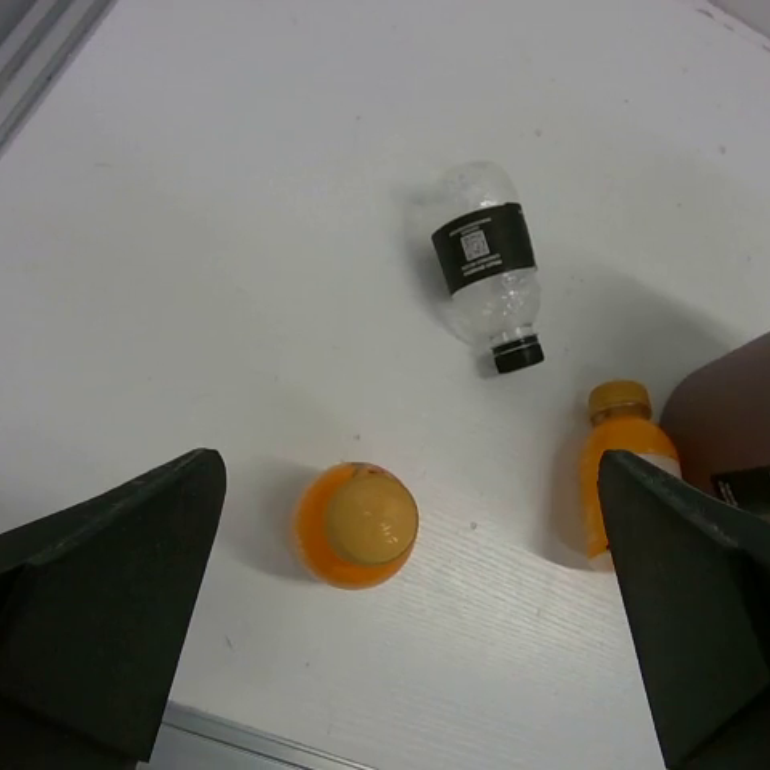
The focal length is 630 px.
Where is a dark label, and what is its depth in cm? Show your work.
Pixel: (482, 244)
Opposite edges: (440, 260), (527, 231)
Size in the image = sqrt((527 - 440)^2 + (260 - 231)^2) = 92 px
Physical size: about 5.6 cm
Distance = focal length * physical size / size in the image = 630 * 5.6 / 92 = 38.3 cm
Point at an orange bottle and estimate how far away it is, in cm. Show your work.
Pixel: (356, 517)
Opposite edges: (316, 576), (394, 478)
Size in the image = sqrt((394 - 316)^2 + (576 - 478)^2) = 125 px
Physical size: about 6.3 cm
Distance = focal length * physical size / size in the image = 630 * 6.3 / 125 = 31.8 cm
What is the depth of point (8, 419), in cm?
34.1
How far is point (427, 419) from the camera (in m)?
0.402
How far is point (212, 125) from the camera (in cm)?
41.5
